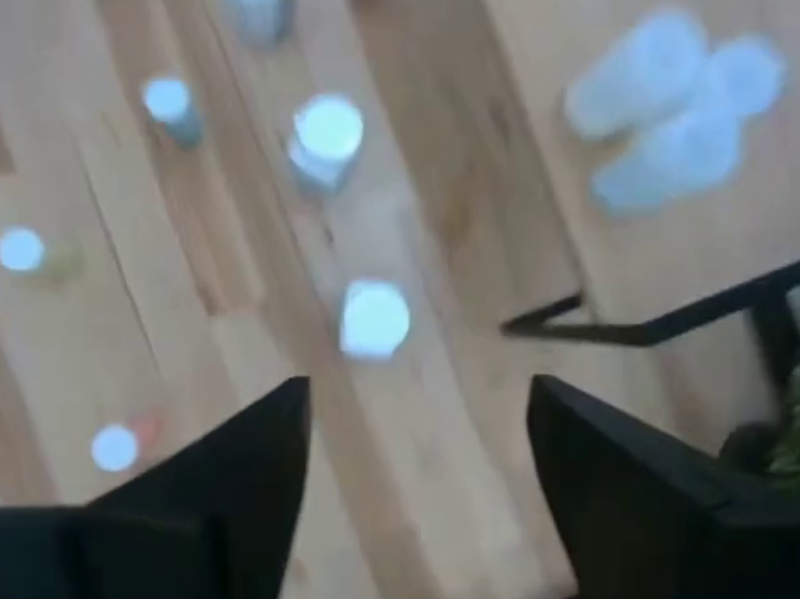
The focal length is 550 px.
Query: From the camera's view, the white cap seen at column 115, row 446 is not on which side of the white bottle seen at column 637, row 83: right or left?
Result: right
Query: Were the photo reflected across its horizontal midline, where would the white bottle seen at column 637, row 83 end up, left or right?
Result: right
Query: If this image were a map with north pointing up, which of the white cap seen at column 115, row 446 or the white bottle seen at column 637, row 83 would lie further north?
Result: the white bottle
